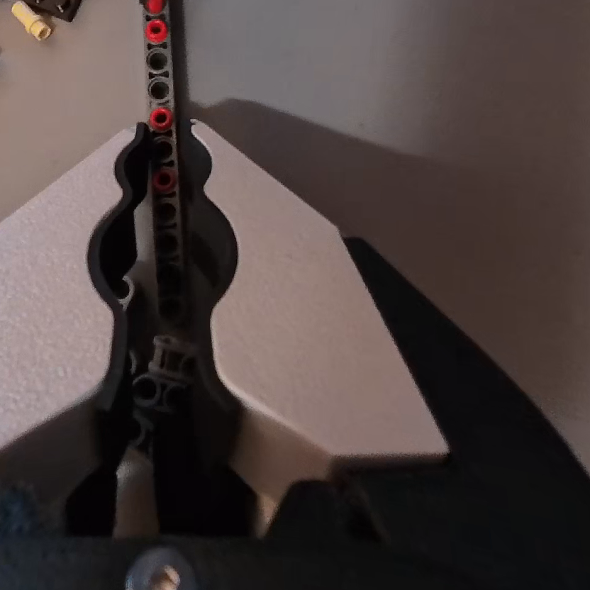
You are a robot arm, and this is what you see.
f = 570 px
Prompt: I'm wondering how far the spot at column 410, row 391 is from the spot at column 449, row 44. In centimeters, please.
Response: Roughly 10.8 centimeters.

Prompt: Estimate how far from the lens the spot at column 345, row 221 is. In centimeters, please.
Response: 15.0 centimeters.

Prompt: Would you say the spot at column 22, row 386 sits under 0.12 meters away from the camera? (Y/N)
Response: Y

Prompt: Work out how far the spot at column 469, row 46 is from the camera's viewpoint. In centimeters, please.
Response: Its depth is about 15.0 centimeters.

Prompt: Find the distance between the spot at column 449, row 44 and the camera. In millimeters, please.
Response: It's roughly 150 millimeters from the lens.

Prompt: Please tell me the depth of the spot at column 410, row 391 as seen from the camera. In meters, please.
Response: Maybe 0.078 meters.

